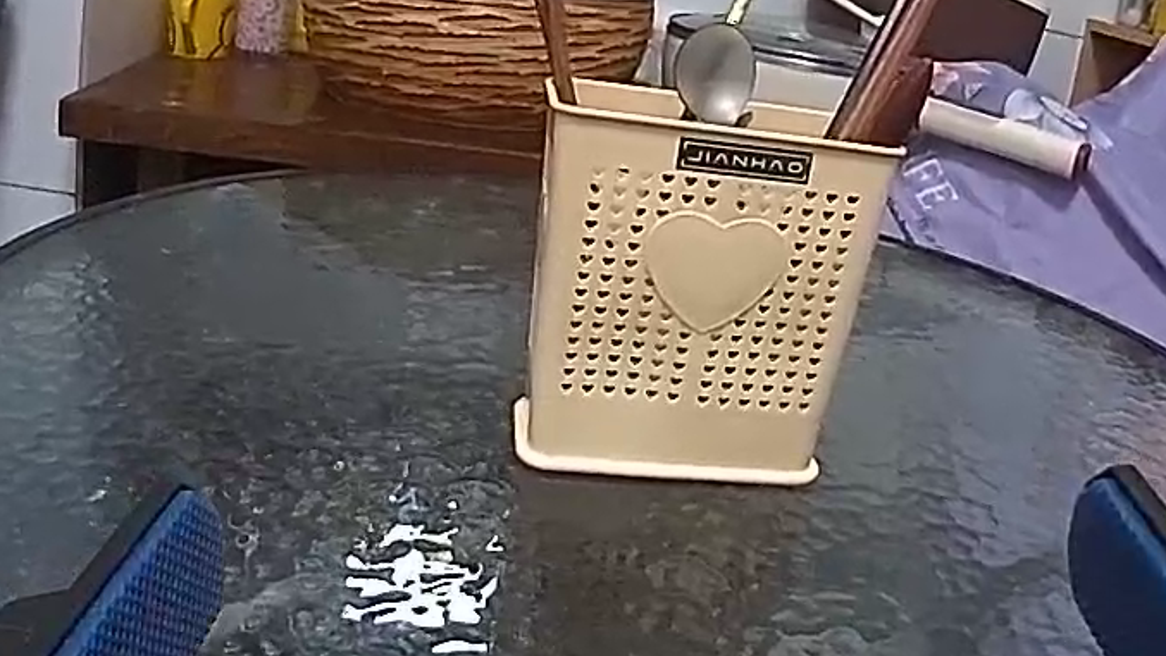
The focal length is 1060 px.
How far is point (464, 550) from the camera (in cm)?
37.1
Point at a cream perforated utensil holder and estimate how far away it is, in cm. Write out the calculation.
Position in the image: (713, 305)
Edge pixels: (535, 271), (859, 306)
Apparent size = √((859 − 535)² + (306 − 271)²) = 326 px
Physical size ≈ 13.5 cm
Depth = focal length × physical size ÷ apparent size = 1060 × 13.5 ÷ 326 = 43.9 cm
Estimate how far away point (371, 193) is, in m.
0.78
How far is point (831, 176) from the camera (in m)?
0.41
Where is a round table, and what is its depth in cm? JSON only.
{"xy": [309, 331], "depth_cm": 53.2}
